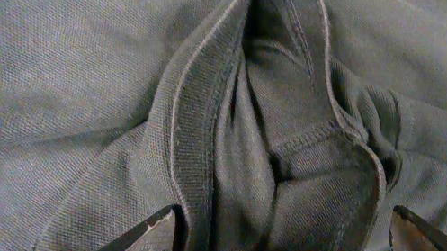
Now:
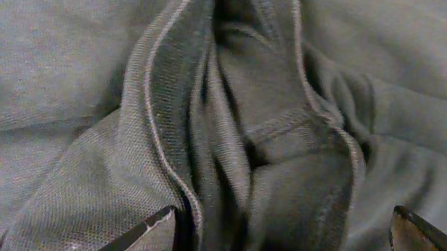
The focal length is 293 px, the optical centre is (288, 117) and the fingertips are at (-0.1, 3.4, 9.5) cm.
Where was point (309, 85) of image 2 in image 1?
[336, 101]
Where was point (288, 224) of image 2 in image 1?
[308, 238]
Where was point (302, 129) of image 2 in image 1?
[327, 144]
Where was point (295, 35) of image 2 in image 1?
[324, 53]
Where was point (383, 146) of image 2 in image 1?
[408, 162]
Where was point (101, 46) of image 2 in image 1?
[140, 60]
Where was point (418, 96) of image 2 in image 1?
[443, 113]
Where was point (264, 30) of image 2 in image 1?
[293, 46]
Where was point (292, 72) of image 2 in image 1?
[320, 88]
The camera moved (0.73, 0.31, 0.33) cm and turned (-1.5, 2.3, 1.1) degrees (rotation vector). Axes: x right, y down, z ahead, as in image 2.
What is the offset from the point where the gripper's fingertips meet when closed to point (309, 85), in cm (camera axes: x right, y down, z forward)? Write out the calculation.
Match in image 1: (336, 101)
Lens distortion: small
Corrected for the turn = (336, 101) rotated by (1.5, -2.3, -1.1) degrees = (324, 93)
Disparity in x = 324 − 309 = 15 px
Pixels from centre = 324 − 288 = 36 px
Depth = (focal length × move right − pixels from centre × move ahead) ÷ disparity = (293 × 0.73 − 36 × 0.33) ÷ 15 = (213.89 − 11.88) ÷ 15 = 202.01 ÷ 15 = 13.5 cm
Right of the camera = (x − centre x) × depth ÷ focal length = (309 − 288) × 13.5 ÷ 293 = 1.0 cm
Down from the camera = (y − centre y) × depth ÷ focal length = (85 − 117) × 13.5 ÷ 293 = -1.5 cm
From the fingertips = (right, down, depth) − fingertips = (1.0, -1.5, 13.5) − (-0.1, 3.4, 9.5) = (1.1, -4.9, 4.0) cm
Between the fingers? no
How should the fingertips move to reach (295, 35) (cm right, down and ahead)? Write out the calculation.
Match in image 1: (324, 53)
Lens distortion: small
Corrected for the turn = (324, 53) rotated by (1.5, -2.3, -1.1) degrees = (311, 45)
Disparity in x = 311 − 295 = 16 px
Pixels from centre = 311 − 288 = 23 px
Depth = (focal length × move right − pixels from centre × move ahead) ÷ disparity = (293 × 0.73 − 23 × 0.33) ÷ 16 = (213.89 − 7.59) ÷ 16 = 206.3 ÷ 16 = 12.9 cm
Right of the camera = (x − centre x) × depth ÷ focal length = (295 − 288) × 12.9 ÷ 293 = 0.3 cm
Down from the camera = (y − centre y) × depth ÷ focal length = (35 − 117) × 12.9 ÷ 293 = -3.6 cm
From the fingertips = (right, down, depth) − fingertips = (0.3, -3.6, 12.9) − (-0.1, 3.4, 9.5) = (0.4, -7.0, 3.4) cm
Between the fingers? no
